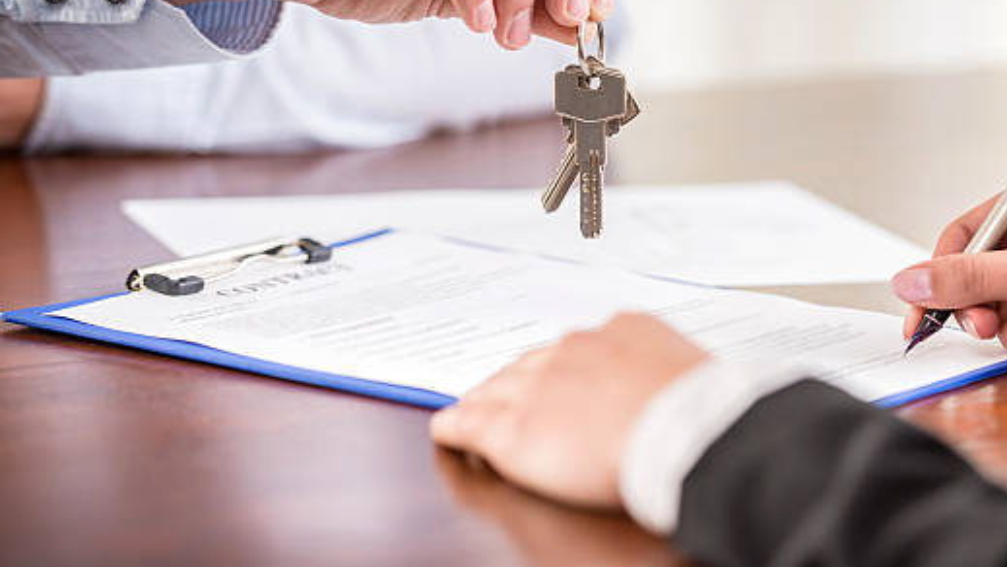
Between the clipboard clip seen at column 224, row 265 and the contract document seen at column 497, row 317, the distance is 12 cm.
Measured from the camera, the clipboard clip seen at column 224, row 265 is 82 cm away.
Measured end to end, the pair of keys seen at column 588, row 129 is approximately 8 cm.
